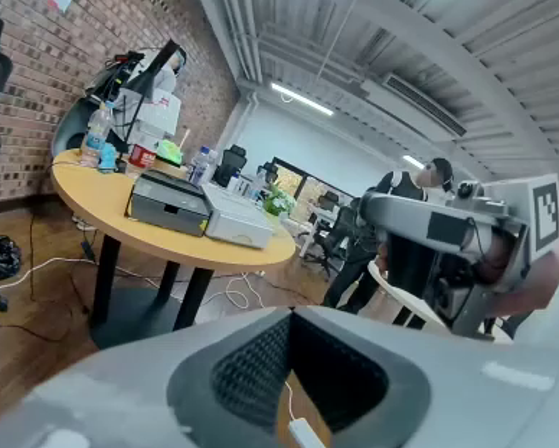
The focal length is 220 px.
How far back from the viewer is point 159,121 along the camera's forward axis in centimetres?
65.2

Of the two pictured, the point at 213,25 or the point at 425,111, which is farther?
the point at 425,111

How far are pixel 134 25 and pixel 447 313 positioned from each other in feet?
7.417

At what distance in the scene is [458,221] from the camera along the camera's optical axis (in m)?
0.123

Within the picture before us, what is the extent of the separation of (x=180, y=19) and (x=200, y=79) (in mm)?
990

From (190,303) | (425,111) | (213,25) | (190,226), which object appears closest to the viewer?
(190,226)

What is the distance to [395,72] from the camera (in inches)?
82.53

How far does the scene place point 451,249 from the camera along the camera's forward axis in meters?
0.125

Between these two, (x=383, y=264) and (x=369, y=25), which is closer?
(x=383, y=264)

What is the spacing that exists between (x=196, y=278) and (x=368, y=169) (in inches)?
165.50

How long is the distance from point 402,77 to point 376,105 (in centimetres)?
58.2

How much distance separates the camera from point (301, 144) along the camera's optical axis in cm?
405.7

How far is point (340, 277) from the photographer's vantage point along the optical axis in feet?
5.275

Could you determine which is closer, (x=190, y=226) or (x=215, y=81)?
(x=190, y=226)

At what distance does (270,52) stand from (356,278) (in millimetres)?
2999

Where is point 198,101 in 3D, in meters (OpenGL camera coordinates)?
(-1.174, 1.712, -2.672)

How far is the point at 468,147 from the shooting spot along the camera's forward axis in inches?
108.36

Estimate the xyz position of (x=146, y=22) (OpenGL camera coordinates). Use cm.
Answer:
(-112.2, 161.0, -115.9)

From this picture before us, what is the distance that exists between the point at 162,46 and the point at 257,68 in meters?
1.740

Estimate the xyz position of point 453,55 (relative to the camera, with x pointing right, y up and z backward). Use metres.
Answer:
(1.550, 1.430, -1.245)

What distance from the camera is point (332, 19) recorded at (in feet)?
5.521

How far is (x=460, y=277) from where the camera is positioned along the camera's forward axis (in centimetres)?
15.2

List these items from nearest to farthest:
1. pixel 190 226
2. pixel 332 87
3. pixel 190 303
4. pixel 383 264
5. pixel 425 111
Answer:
pixel 383 264 < pixel 190 226 < pixel 190 303 < pixel 425 111 < pixel 332 87
